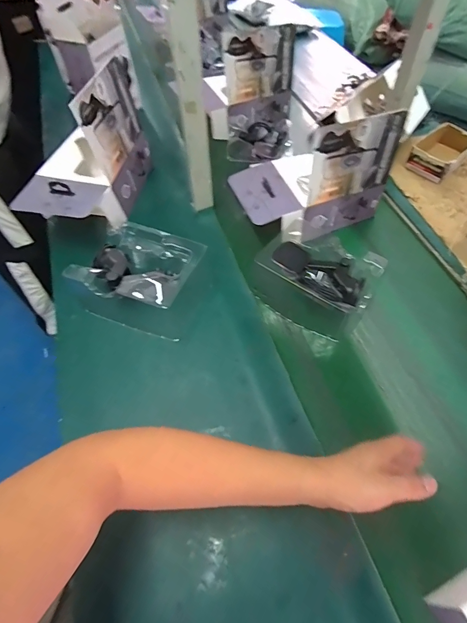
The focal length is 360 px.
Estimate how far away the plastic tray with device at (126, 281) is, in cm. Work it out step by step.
Edges: (64, 269), (195, 313)
True size ≈ 24.0 cm
Size in the image = √((195 - 64)² + (313 - 269)²) = 138 px
Depth = focal length × true size / size in the image = 360 × 24.0 / 138 = 62.6 cm
